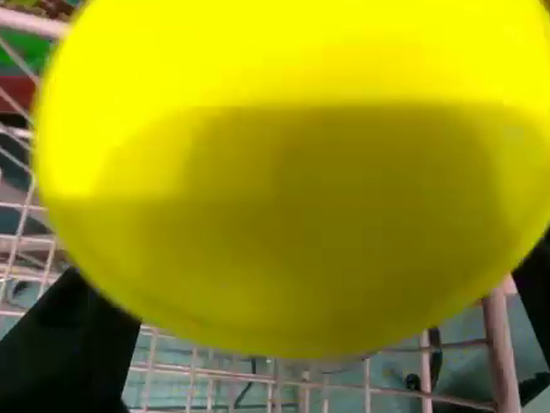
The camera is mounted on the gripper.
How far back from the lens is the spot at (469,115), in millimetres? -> 55 mm
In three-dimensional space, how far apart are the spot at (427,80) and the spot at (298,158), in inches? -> 0.8 in
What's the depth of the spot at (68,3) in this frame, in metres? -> 0.454 m
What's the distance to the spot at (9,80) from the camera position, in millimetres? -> 394 mm
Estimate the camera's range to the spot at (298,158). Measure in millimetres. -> 58 mm
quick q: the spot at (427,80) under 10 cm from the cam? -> Yes
